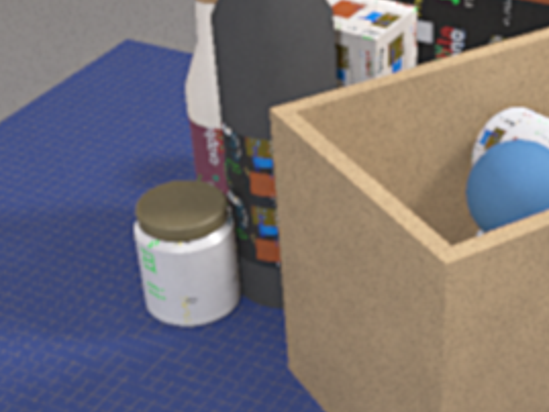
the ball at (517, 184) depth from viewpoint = 69.7 centimetres.
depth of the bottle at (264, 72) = 83.5 centimetres.
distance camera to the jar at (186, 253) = 89.3 centimetres.
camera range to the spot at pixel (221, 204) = 90.7 centimetres.
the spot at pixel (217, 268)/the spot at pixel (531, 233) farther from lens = The spot at pixel (217, 268).
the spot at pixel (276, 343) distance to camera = 91.3 centimetres.
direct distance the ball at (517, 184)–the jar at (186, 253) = 29.1 centimetres.
